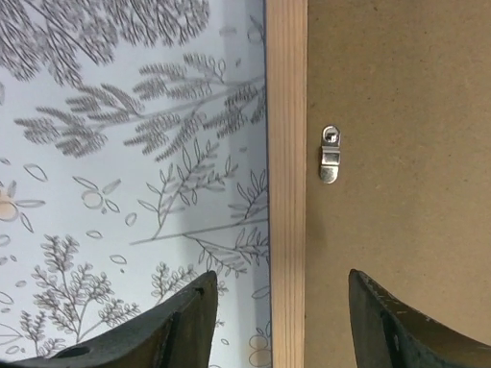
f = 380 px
Operator: How far are the pincers' tips from the small metal clip near (x=331, y=136)? Answer in a sentence.
Robot: The separation between the fingertips and the small metal clip near (x=331, y=136) measures 6.5 cm.
